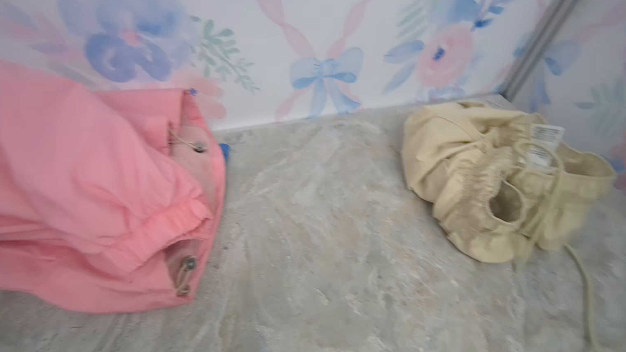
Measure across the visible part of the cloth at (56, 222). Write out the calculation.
Physical span ~ 20.5 cm
Endpoints: (43, 298), (82, 85)
Span in the image = sqrt((82 - 43)**2 + (298 - 85)**2) = 217 px
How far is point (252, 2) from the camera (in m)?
0.400
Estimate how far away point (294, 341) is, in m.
0.303
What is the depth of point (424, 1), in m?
0.488
